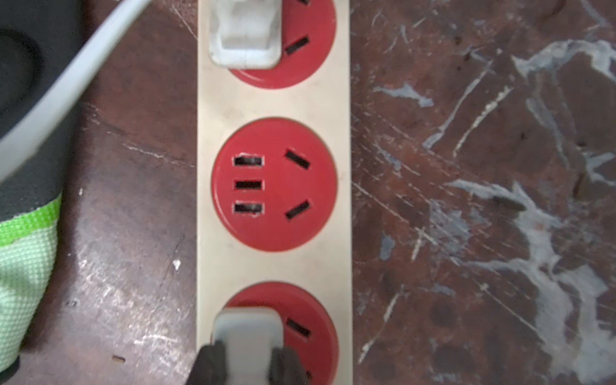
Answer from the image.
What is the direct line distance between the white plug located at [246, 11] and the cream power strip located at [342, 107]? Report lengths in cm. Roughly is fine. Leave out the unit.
4
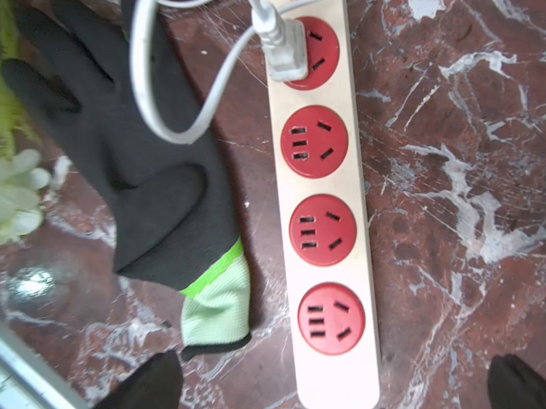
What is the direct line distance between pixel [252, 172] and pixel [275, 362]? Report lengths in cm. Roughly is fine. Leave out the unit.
12
